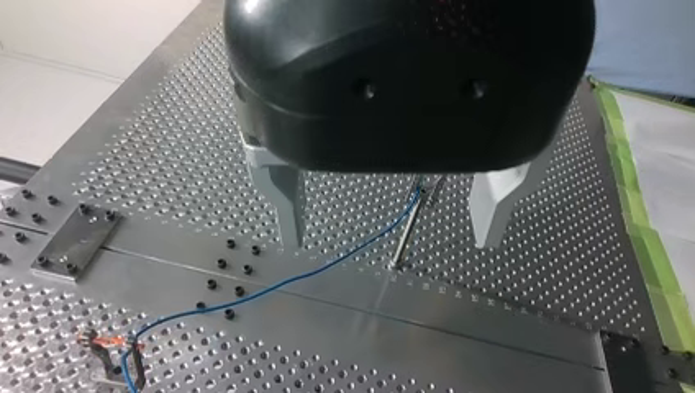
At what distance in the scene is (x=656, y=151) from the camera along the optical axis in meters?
0.91

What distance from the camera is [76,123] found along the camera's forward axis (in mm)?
1693

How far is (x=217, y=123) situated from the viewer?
0.73 metres

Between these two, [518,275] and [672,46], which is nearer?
[518,275]

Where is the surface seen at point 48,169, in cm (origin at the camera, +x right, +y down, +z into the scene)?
(-37.4, -5.2, 61.3)

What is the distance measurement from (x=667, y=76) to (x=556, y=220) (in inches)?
24.81

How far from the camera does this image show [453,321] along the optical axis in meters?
0.56

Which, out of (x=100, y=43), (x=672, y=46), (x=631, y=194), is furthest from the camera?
(x=100, y=43)

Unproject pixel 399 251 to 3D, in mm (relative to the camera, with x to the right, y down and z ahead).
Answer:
(55, 47, 591)

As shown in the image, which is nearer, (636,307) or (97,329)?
(97,329)

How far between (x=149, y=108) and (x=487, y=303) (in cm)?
54.3

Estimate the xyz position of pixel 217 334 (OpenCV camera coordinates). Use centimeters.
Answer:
(-13.7, 12.4, 50.3)

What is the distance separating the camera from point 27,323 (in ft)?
1.56

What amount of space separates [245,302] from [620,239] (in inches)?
20.98

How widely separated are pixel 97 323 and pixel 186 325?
3.26 inches

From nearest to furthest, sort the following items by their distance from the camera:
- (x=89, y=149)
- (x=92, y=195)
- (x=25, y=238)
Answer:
(x=25, y=238) < (x=92, y=195) < (x=89, y=149)

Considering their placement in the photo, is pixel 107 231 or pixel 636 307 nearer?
pixel 107 231

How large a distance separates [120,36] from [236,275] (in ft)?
4.94

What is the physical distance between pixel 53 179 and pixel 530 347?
0.59 metres

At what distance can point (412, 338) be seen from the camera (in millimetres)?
541

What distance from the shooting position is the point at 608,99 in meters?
1.01

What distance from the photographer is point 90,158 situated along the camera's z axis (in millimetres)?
640

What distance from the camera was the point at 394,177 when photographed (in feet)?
2.37
